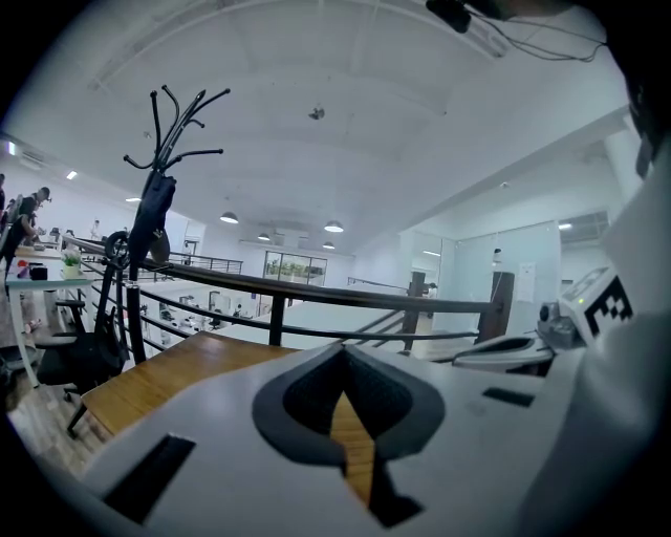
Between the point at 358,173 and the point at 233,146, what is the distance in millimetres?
3052

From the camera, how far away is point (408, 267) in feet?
11.561

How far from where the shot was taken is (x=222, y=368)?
1.348 ft

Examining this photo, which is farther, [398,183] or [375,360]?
[398,183]

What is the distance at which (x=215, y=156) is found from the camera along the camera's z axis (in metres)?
2.868

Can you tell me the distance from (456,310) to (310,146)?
146.49 inches

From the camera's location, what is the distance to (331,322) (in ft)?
7.460

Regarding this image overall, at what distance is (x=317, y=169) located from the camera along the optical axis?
360.0 centimetres

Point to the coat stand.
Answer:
(157, 209)

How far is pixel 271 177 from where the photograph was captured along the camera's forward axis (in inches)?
155.65

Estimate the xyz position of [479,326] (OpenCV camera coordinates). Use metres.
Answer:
(1.063, 0.456, 0.930)

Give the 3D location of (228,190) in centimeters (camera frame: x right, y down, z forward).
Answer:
(-365.5, -251.1, 428.0)

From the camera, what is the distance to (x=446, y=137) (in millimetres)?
1635

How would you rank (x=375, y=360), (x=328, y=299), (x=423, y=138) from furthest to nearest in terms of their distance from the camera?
(x=423, y=138) > (x=328, y=299) > (x=375, y=360)

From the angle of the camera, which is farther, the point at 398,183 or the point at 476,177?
the point at 398,183

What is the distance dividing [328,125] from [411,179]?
6.087ft

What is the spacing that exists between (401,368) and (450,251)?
471.8 centimetres

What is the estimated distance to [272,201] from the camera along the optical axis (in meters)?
4.755
